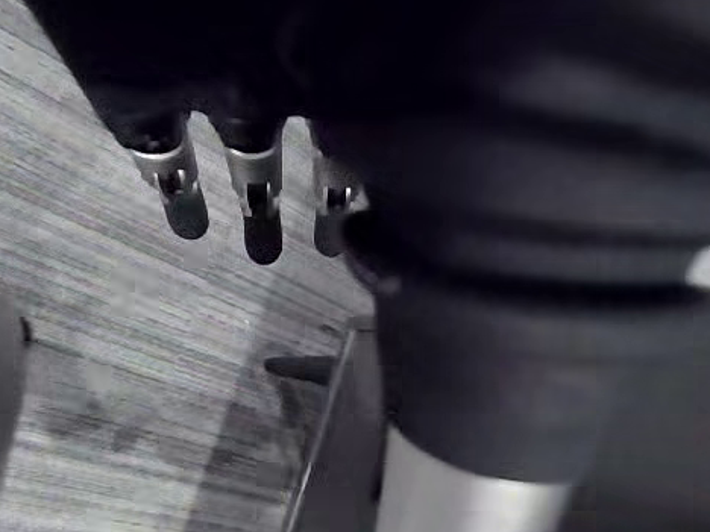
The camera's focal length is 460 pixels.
### How far is pixel 305,293 from me, looking through this camera?
66.1 cm.

### If you measured straight from pixel 475,475 to pixel 158,144 with a ruler, what would you get?
Close to 11.3 cm.

### distance from camera to pixel 158,144?
I'd say 12.6 cm.

### Work out how far pixel 436,244 is from the camera's viewpoint.
6.2 cm, roughly.

### how far pixel 305,293 from pixel 436,244
I get 60.7 cm.

